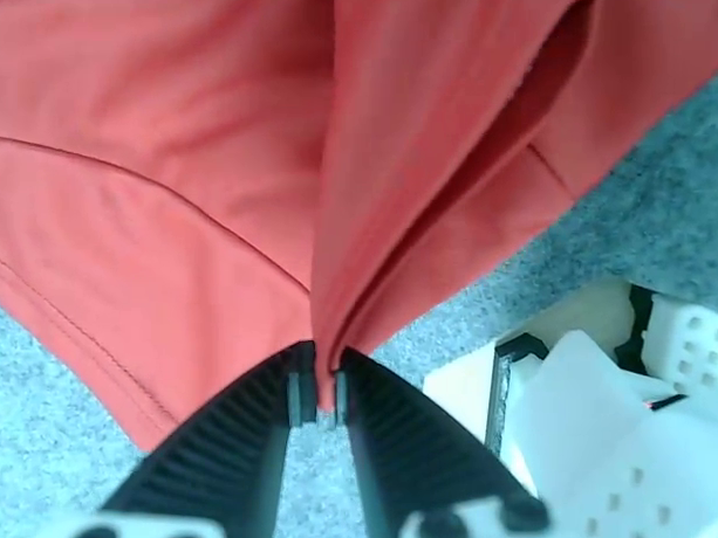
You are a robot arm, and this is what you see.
Relative to the camera, the spot at [493, 165] sits at a depth of 148 mm.
Comparing the spot at [606, 509] and the spot at [623, 332], the smaller distance from the camera belongs to the spot at [606, 509].
By my estimate, the spot at [54, 490] is 218 mm from the camera.
Of the spot at [213, 132] and the spot at [325, 344], the one in front from the camera's view is the spot at [325, 344].
Relative to the camera, the spot at [0, 222] sits at a depth of 174 mm.
Measured in 3D, the distance from the spot at [325, 344] to the spot at [623, 332] is 127 mm.
